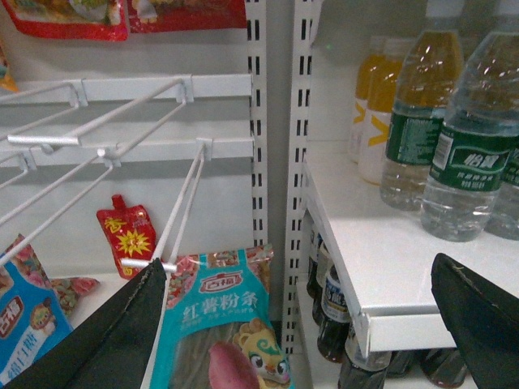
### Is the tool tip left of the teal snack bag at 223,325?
no

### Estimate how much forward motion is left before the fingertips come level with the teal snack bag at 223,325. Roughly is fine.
10in

